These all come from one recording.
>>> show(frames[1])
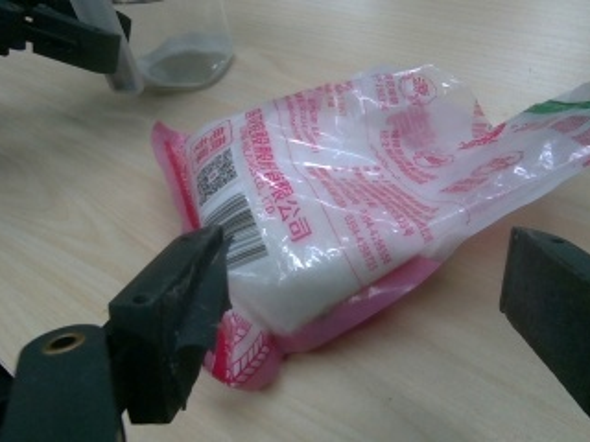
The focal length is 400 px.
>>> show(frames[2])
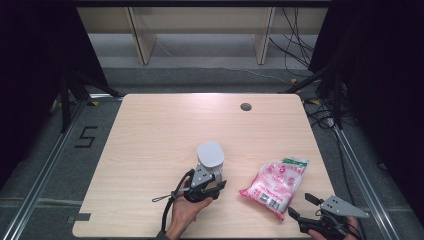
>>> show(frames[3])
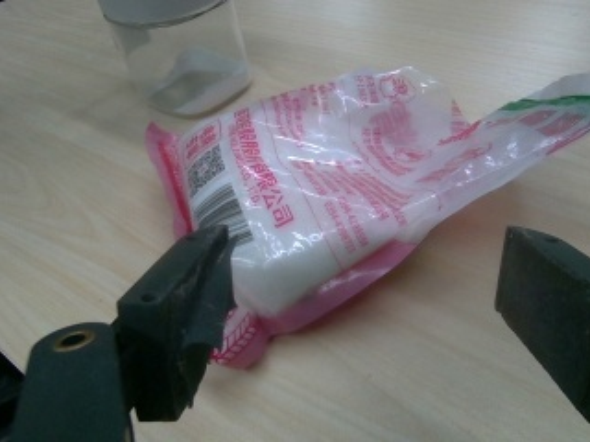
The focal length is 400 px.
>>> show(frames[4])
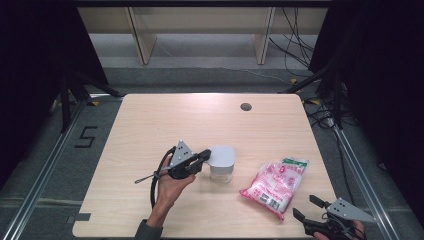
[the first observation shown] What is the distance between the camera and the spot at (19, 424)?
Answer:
approximately 50 millimeters
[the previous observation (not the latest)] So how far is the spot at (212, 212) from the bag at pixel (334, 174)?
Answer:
approximately 52 millimeters
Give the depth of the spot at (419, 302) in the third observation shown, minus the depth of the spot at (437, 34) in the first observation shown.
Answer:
-157 millimeters
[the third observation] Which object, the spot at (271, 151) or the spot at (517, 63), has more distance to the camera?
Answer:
the spot at (517, 63)
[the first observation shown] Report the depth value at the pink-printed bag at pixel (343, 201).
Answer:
approximately 143 millimeters
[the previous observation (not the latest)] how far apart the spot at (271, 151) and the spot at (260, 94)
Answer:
approximately 146 millimeters
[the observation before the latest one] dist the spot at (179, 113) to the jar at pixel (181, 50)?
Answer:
approximately 44 millimeters
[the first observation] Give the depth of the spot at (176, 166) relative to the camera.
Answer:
approximately 202 millimeters
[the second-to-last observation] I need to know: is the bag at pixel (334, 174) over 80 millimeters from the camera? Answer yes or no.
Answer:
yes
